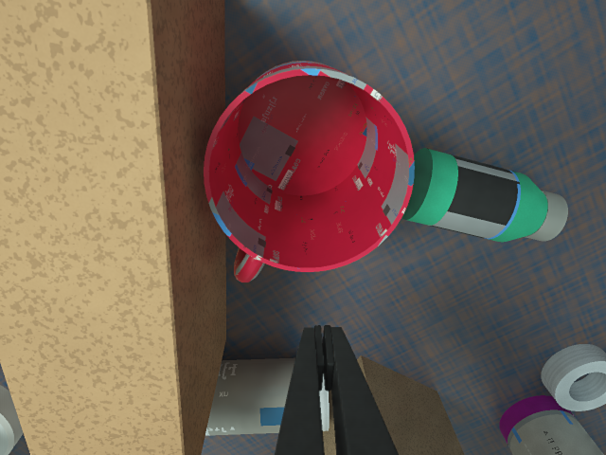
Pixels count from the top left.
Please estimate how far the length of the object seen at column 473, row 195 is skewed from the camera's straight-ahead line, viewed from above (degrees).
72
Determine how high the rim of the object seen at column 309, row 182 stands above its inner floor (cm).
8.8
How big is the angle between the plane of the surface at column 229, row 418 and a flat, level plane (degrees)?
15
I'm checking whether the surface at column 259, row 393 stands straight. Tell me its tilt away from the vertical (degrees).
40
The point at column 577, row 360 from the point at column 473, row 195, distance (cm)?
19.4
